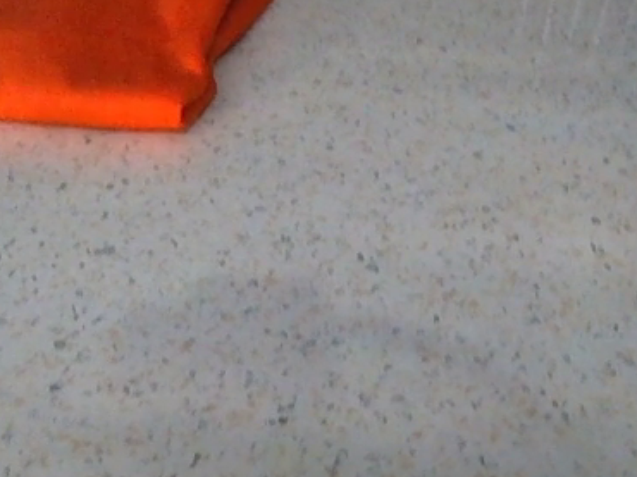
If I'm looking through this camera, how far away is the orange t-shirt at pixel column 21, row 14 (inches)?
13.1 inches
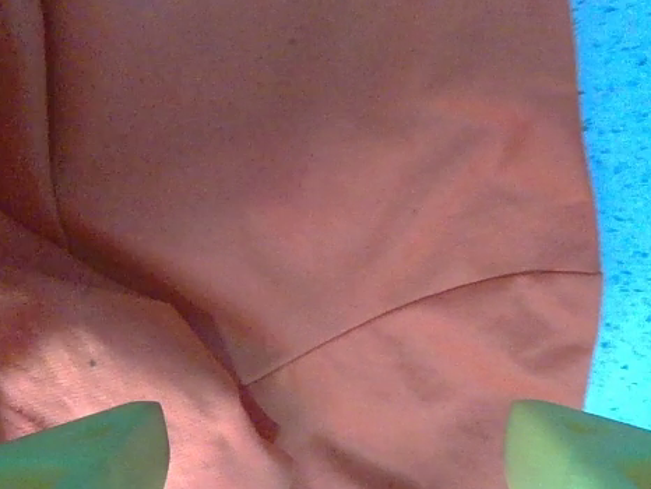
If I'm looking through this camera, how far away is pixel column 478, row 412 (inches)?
9.2 inches
